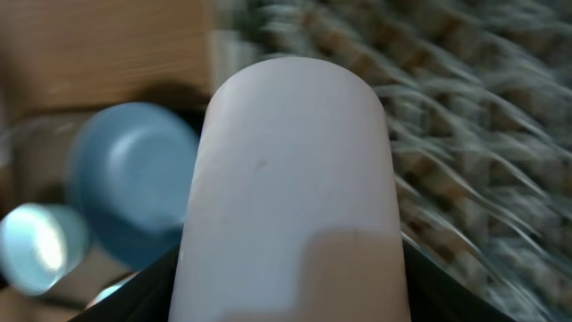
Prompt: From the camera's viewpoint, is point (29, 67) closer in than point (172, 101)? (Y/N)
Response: N.

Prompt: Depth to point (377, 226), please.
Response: Around 7.5 centimetres.

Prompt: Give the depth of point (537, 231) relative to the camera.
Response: Around 26.1 centimetres.

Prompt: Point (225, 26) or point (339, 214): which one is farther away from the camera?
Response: Point (225, 26).

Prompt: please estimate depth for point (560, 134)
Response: Around 24.7 centimetres.

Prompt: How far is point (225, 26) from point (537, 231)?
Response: Around 33.0 centimetres.

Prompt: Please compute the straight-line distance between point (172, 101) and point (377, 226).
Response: Around 35.4 centimetres.

